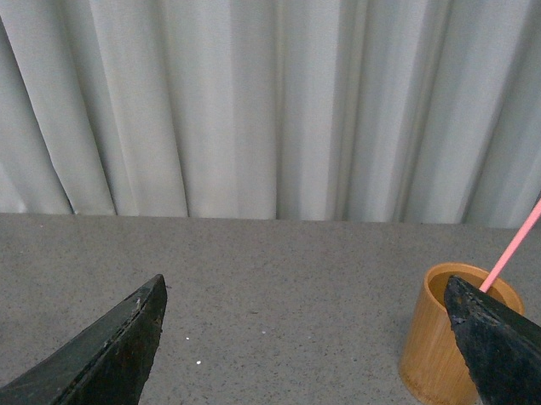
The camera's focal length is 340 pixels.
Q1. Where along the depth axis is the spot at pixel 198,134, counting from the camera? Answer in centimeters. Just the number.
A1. 59.1

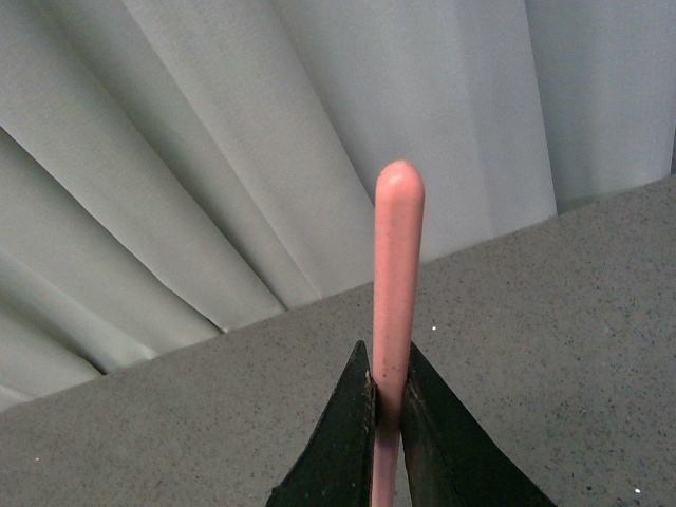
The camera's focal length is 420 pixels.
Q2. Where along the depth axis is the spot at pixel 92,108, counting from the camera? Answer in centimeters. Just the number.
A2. 30.9

